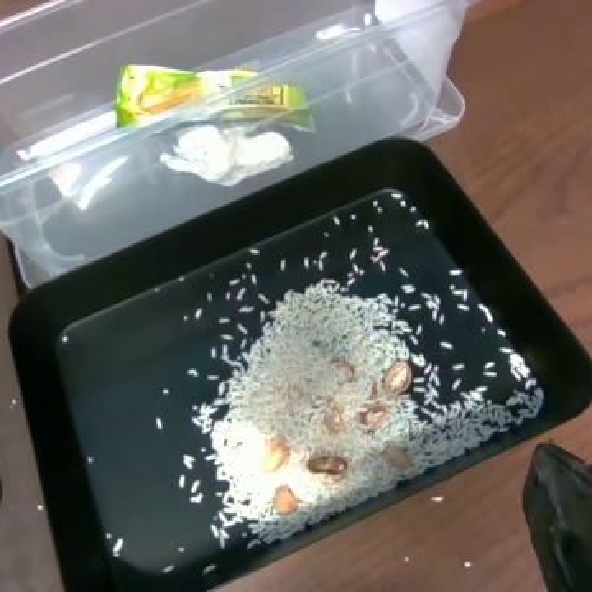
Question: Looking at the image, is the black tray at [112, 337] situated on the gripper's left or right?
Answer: left

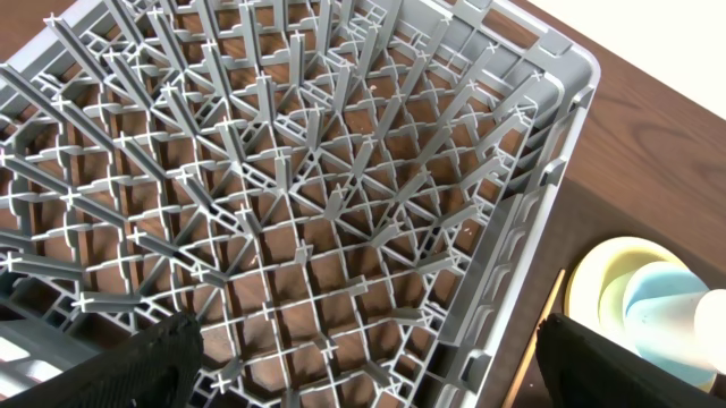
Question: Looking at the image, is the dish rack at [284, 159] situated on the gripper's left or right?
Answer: left

